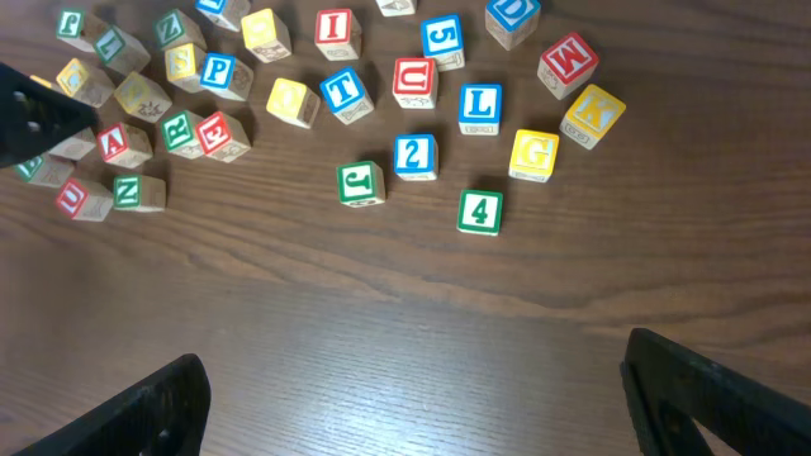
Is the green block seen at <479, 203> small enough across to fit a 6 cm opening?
Yes

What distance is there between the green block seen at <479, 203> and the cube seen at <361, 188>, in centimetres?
9.1 cm

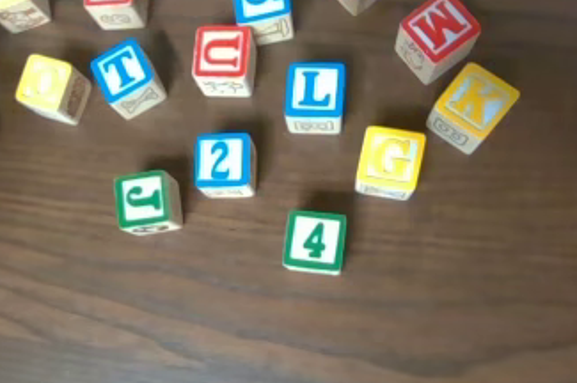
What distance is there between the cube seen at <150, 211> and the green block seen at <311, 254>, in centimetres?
9.2 cm

